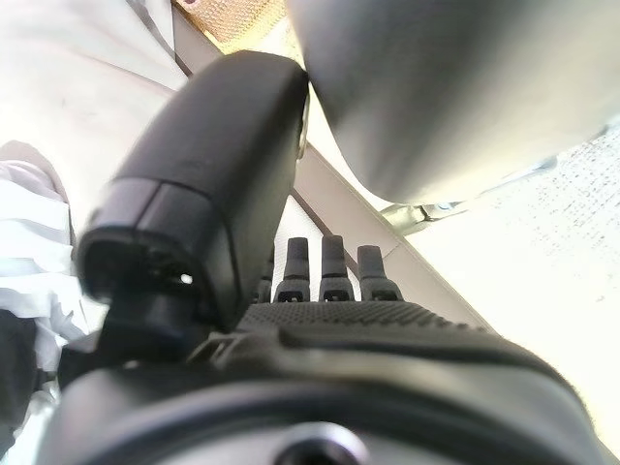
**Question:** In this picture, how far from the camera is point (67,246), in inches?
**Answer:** 12.7 inches

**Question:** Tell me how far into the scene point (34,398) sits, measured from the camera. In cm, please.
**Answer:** 29.4 centimetres

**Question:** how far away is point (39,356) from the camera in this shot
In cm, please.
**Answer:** 29.8 centimetres

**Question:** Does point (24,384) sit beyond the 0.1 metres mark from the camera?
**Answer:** yes

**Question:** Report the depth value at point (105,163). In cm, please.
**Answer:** 36.5 centimetres

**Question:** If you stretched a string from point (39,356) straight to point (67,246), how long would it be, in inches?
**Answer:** 4.5 inches

